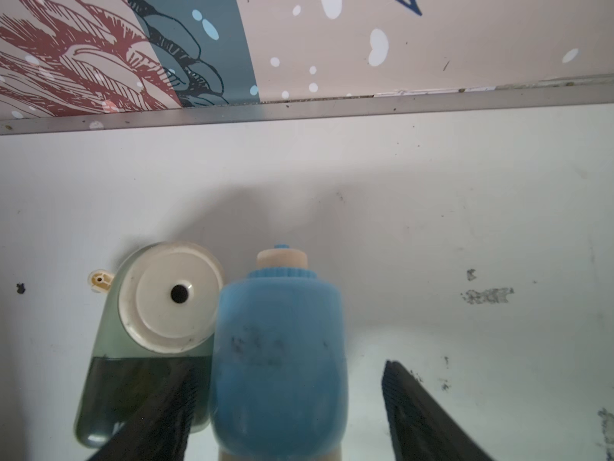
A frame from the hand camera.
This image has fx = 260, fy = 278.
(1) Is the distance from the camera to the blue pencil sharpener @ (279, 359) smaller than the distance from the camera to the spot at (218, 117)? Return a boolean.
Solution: True
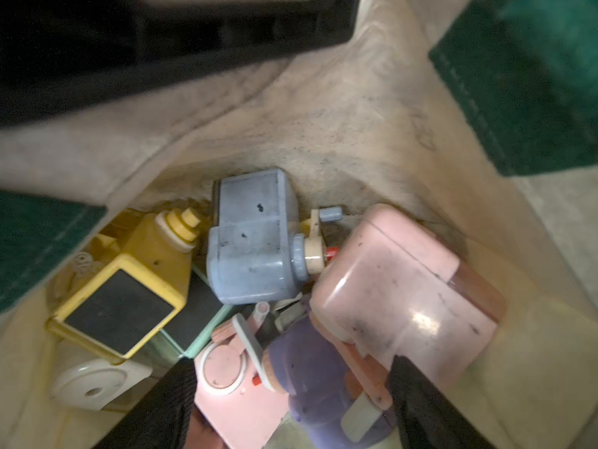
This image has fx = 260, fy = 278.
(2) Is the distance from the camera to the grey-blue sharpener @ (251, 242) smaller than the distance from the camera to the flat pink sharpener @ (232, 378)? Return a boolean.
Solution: True
